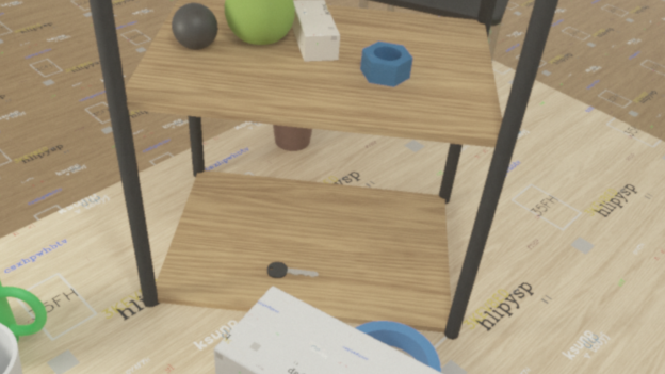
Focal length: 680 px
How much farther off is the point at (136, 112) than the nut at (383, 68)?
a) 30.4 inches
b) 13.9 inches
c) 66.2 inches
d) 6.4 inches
c
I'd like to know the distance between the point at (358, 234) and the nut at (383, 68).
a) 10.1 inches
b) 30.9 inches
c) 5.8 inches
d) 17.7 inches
a
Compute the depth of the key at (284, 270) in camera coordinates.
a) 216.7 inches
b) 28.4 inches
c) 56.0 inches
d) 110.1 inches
b
